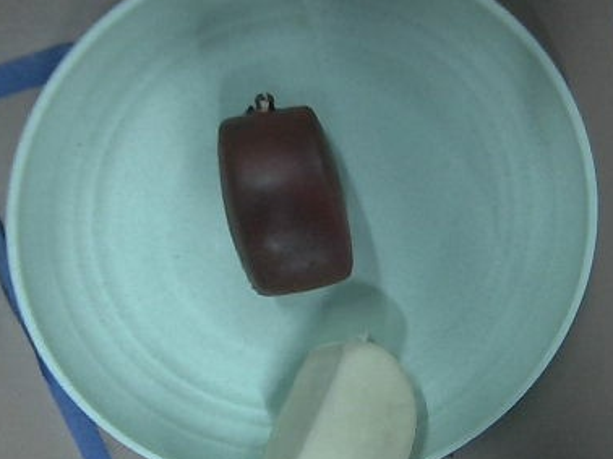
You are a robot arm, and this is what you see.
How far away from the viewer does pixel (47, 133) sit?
241 mm.
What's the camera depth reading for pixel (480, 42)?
247 mm.
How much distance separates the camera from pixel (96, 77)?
241 mm.
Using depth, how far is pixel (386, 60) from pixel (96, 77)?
95 mm.
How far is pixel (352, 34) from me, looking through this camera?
253 mm.
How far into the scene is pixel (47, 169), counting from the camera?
248 mm.
